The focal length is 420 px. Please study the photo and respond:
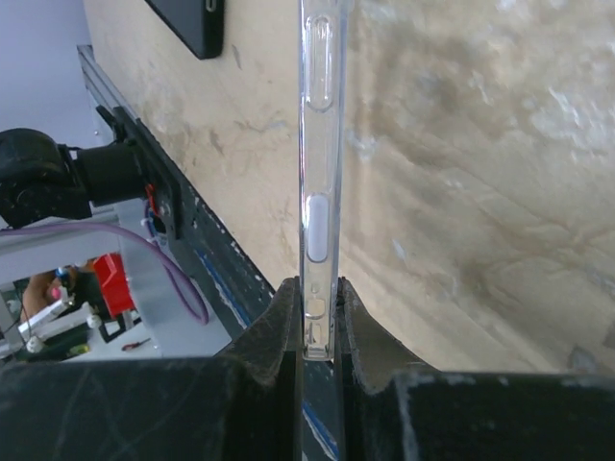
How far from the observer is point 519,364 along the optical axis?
0.137m

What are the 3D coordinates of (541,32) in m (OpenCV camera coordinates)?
(0.059, -0.050, 0.103)

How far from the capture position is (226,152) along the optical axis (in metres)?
0.296

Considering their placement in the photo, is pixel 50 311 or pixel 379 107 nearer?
pixel 379 107

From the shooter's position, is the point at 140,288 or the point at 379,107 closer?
the point at 379,107

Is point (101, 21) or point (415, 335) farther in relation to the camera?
point (101, 21)

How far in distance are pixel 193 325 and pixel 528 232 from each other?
0.455 m

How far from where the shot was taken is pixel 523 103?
112mm

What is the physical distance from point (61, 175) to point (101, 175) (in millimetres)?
41

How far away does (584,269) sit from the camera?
110mm

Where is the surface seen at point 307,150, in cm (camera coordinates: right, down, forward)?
(0.0, -2.0, 10.4)

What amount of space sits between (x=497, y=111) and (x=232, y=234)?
248 millimetres

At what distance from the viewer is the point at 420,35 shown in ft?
0.438

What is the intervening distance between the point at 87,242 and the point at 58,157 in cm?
51.4

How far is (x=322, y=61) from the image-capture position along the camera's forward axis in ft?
0.319

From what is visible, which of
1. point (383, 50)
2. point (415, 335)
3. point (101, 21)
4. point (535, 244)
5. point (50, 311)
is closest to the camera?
point (535, 244)

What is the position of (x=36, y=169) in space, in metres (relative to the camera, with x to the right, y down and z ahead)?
(-0.244, -0.055, 0.383)

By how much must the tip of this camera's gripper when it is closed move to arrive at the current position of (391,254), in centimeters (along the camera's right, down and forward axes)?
(3.2, -1.8, 2.9)

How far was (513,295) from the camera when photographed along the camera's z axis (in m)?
0.131

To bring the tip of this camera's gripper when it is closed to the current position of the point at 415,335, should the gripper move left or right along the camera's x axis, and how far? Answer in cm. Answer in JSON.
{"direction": "right", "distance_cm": 4.3}

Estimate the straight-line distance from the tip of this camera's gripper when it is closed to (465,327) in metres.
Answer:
0.056

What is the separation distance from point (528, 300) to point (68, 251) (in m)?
0.915

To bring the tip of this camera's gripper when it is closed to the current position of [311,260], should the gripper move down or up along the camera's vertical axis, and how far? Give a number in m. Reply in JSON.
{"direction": "up", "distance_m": 0.020}

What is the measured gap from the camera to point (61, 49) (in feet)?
2.065

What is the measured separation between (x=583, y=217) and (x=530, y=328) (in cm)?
4.1

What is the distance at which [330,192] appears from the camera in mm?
108

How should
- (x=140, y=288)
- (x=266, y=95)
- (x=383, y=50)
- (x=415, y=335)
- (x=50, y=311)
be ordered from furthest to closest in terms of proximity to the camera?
(x=50, y=311) → (x=140, y=288) → (x=266, y=95) → (x=415, y=335) → (x=383, y=50)
